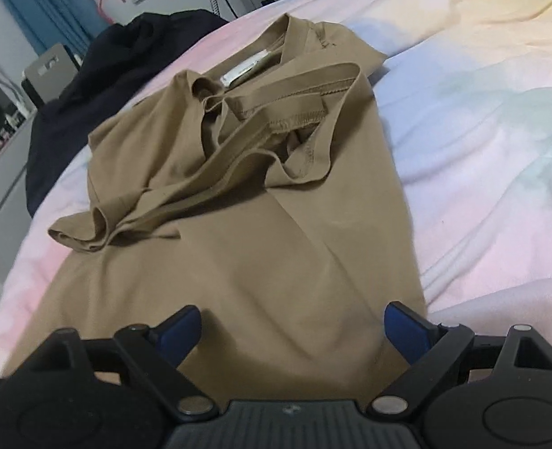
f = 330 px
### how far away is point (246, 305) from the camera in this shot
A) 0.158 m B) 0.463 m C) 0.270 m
A) 0.158 m

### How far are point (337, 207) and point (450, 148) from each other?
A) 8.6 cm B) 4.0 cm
A) 8.6 cm

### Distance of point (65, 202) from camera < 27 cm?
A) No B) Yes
A) No

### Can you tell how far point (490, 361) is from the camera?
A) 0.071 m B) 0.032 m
A) 0.071 m

